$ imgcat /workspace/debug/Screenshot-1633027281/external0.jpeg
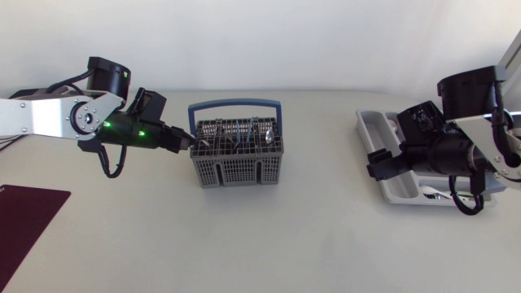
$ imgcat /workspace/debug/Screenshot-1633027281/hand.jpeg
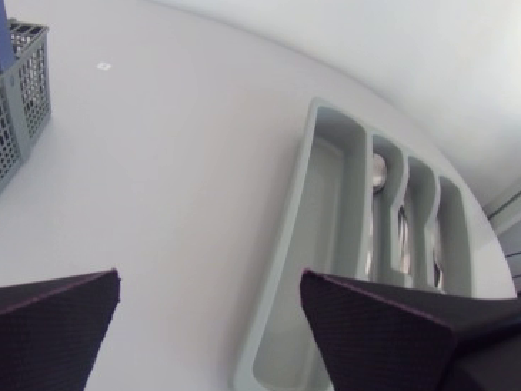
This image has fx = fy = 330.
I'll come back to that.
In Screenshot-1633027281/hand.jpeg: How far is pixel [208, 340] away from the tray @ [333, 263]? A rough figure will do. 16 cm
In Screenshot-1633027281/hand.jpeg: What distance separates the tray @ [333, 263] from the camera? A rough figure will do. 34 cm
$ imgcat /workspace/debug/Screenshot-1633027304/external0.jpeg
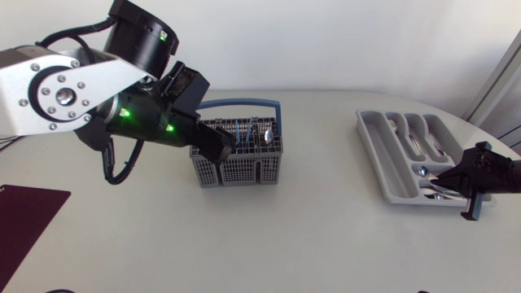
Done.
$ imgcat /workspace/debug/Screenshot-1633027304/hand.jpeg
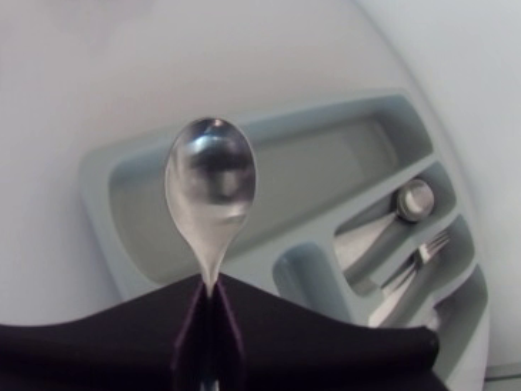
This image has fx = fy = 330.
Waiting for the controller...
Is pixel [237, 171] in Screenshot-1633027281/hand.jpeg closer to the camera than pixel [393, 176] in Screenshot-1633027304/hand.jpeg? no
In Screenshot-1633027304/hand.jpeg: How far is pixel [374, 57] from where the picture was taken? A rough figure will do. 48 cm
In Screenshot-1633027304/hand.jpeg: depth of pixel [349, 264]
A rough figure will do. 27 cm
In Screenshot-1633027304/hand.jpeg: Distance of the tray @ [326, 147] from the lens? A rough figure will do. 31 cm
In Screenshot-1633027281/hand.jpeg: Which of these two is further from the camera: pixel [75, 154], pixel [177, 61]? pixel [177, 61]
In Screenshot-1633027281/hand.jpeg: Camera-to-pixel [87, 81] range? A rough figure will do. 36 cm
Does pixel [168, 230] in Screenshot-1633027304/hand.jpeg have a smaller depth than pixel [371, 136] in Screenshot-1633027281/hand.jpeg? yes
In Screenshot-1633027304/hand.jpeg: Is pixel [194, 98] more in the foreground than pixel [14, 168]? no
